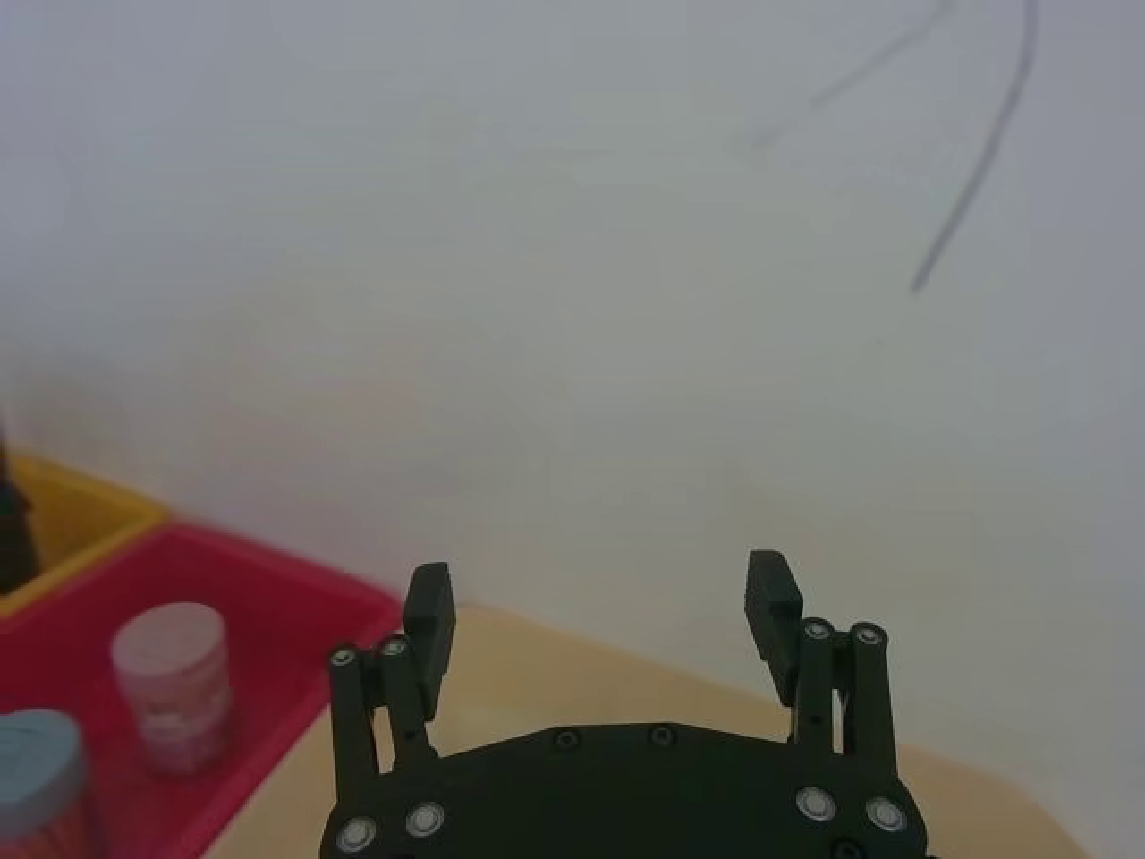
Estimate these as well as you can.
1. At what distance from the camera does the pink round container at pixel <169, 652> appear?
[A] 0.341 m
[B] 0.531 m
A
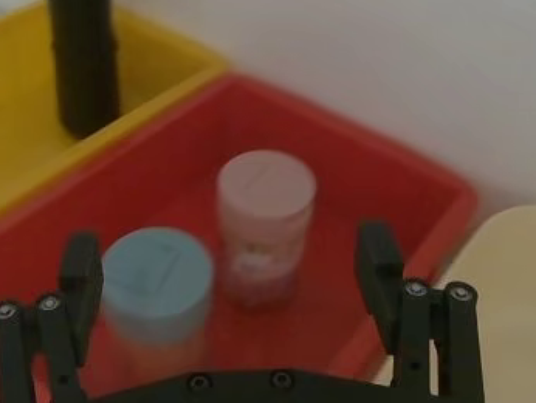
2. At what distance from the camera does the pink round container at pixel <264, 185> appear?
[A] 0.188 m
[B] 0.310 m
B
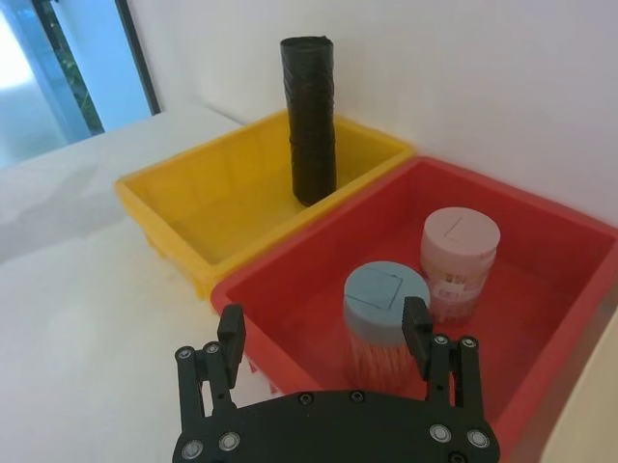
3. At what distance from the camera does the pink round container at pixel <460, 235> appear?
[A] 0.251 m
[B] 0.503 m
A
